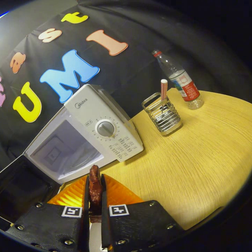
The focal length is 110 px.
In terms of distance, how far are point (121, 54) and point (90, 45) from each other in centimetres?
21.1

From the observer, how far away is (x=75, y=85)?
0.617 meters

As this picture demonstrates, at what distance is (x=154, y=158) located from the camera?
0.281 metres

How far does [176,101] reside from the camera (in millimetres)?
463

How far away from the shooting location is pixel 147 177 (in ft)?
0.758

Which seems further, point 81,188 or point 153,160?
point 153,160

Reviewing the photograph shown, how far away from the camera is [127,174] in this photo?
0.283m

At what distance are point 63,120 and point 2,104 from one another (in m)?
1.053

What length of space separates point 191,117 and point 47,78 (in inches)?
32.83

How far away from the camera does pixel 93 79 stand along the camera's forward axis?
0.616 m

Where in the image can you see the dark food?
(95, 187)

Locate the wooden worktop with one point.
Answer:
(200, 157)

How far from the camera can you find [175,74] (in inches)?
10.54

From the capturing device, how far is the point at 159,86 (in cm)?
65.4

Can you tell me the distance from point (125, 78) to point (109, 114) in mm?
470

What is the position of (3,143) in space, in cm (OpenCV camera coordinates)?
(-116.6, 19.3, 62.0)

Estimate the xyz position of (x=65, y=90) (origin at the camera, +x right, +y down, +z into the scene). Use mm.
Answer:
(-371, -268, 620)

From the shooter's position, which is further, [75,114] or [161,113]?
[161,113]

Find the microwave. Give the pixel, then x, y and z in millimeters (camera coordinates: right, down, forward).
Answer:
(92, 129), at (-81, 10, 268)

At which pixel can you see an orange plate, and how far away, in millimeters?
[74, 196], 78 millimeters

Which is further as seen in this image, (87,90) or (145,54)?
(145,54)
